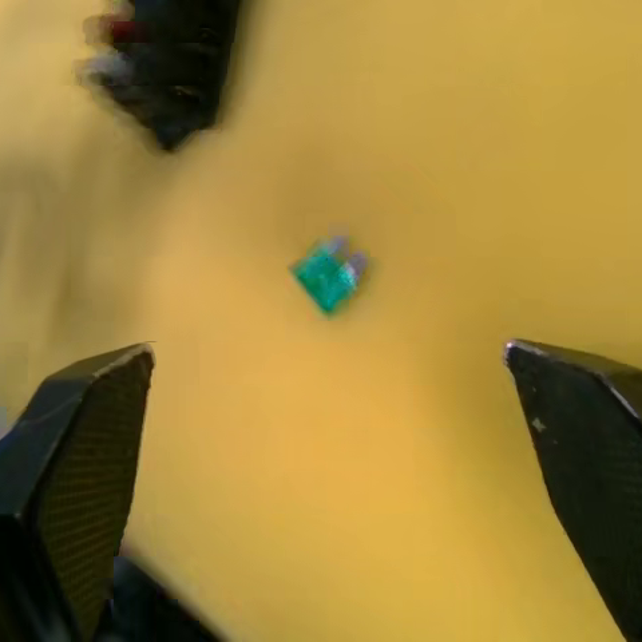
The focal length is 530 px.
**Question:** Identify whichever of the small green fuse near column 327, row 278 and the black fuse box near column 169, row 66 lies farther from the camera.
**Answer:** black fuse box

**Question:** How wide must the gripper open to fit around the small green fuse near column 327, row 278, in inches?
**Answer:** 0.6

